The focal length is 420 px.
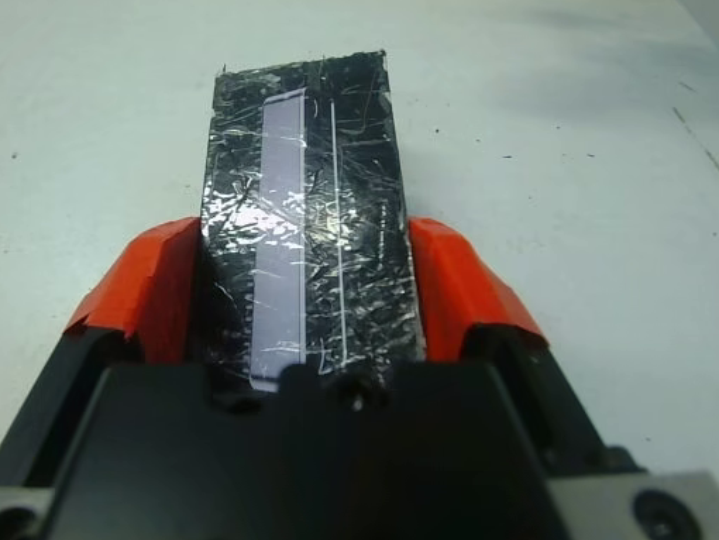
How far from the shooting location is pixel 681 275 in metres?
0.167

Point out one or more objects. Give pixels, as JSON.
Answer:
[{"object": "lid", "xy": [305, 240]}]

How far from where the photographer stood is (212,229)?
0.117 metres

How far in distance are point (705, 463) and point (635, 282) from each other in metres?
0.059

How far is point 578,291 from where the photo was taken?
0.514 feet

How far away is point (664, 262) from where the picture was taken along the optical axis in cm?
17.0

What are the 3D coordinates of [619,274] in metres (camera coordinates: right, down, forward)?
(0.091, 0.001, 0.163)

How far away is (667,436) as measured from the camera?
0.132 metres

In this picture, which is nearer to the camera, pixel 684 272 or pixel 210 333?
pixel 210 333

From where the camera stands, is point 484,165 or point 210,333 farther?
point 484,165

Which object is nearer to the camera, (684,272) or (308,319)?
(308,319)

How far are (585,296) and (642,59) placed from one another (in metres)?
0.177

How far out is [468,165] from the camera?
7.31 inches

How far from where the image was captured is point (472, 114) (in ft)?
0.677

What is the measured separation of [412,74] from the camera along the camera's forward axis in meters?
0.220

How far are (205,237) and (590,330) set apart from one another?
4.91 inches

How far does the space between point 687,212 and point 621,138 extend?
0.045 metres

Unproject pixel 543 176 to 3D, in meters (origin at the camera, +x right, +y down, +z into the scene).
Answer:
(0.075, -0.038, 0.188)
